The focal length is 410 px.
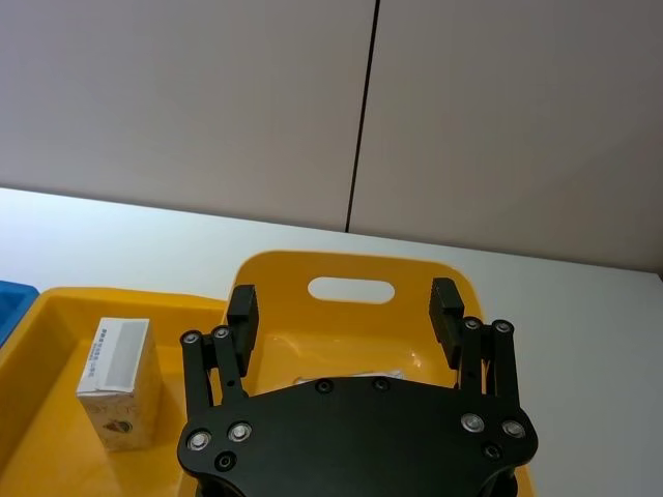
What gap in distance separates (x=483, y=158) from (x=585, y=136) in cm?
9.9

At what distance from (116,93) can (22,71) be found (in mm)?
102

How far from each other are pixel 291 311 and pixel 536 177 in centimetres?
30.2

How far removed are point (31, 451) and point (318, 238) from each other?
1.176ft

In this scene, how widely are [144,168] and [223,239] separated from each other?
0.135 metres

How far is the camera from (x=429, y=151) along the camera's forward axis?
434mm

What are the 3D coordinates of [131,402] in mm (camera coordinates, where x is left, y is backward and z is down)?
(138, -276, 106)

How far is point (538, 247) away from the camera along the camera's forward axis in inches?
20.87

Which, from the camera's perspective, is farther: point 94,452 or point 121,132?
point 121,132

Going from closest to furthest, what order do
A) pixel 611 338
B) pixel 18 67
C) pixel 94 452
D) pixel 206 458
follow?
pixel 206 458 → pixel 94 452 → pixel 18 67 → pixel 611 338

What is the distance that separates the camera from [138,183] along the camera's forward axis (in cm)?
53.8

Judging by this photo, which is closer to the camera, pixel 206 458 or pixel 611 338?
pixel 206 458

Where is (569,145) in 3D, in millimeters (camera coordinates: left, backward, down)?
(-242, -413, -105)

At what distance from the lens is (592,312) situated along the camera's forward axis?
510 millimetres

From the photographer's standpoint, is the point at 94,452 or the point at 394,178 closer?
the point at 94,452

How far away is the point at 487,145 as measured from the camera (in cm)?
41.9

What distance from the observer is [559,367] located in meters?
0.444

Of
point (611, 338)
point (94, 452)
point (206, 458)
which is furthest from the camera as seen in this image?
point (611, 338)

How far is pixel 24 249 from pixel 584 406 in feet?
2.123

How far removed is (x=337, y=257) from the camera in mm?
358

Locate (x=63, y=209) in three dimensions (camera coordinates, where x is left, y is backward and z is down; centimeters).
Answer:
(35.4, -52.9, -5.0)

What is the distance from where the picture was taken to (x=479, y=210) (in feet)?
1.596

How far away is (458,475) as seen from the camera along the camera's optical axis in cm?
9.4
